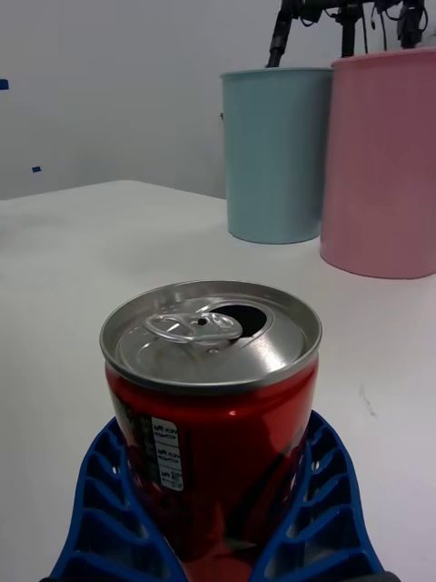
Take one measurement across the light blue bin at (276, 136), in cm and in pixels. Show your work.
Actual span ~ 21.9 cm
Edges: (277, 68), (277, 243)
Span in pixels = 243 - 68 = 175 px
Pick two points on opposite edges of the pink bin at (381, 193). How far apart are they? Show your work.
Actual span ~ 22.1 cm
Edges: (378, 54), (378, 276)
Span in pixels = 276 - 54 = 222 px
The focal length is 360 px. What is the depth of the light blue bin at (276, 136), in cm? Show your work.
Depth = focal length * actual span / span in pixels = 360 * 21.9 / 175 = 45.1 cm
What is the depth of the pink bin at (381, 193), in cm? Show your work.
Depth = focal length * actual span / span in pixels = 360 * 22.1 / 222 = 35.8 cm
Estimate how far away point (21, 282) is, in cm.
43.6
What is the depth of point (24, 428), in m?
0.232
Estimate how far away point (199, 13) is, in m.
1.570
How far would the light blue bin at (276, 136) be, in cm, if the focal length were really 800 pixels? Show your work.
Depth = focal length * actual span / span in pixels = 800 * 21.9 / 175 = 100.1 cm
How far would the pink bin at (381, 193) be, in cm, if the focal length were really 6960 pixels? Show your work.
Depth = focal length * actual span / span in pixels = 6960 * 22.1 / 222 = 692.9 cm
